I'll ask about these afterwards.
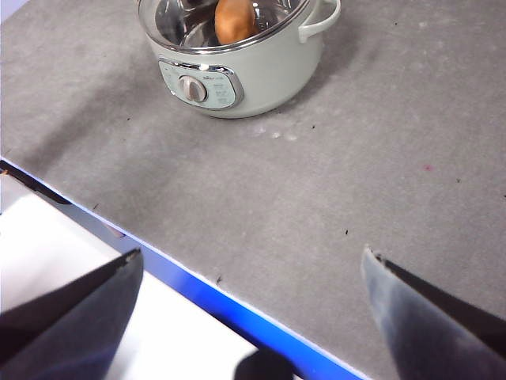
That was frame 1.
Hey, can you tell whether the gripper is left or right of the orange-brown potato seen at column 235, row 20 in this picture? Right
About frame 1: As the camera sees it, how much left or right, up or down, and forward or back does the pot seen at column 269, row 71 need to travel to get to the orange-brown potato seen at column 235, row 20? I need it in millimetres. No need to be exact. 46 millimeters to the left, 84 millimeters up, 39 millimeters forward
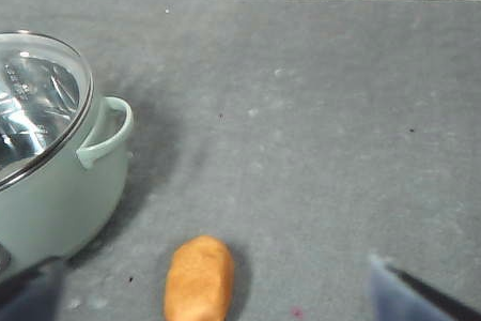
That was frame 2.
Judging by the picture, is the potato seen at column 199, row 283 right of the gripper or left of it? Left
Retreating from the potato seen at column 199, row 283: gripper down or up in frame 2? Up
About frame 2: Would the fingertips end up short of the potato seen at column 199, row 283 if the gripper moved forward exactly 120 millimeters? Yep
